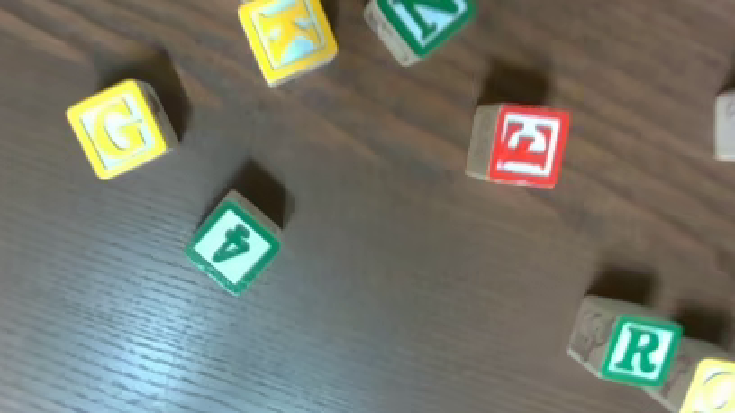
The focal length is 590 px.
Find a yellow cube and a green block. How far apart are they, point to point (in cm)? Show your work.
Yellow cube: pixel (281, 15), depth: about 21.9 cm
Green block: pixel (233, 249), depth: about 23.7 cm
Difference across the image: about 9.0 cm
Depth difference = 23.7 - 21.9 = 1.8 cm
Straight-line distance = sqrt(difference across the image^2 + depth difference^2) = sqrt(9.0^2 + 1.8^2) = 9.2 cm
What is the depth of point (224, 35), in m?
0.249
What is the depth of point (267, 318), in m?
0.275
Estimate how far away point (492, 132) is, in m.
0.235
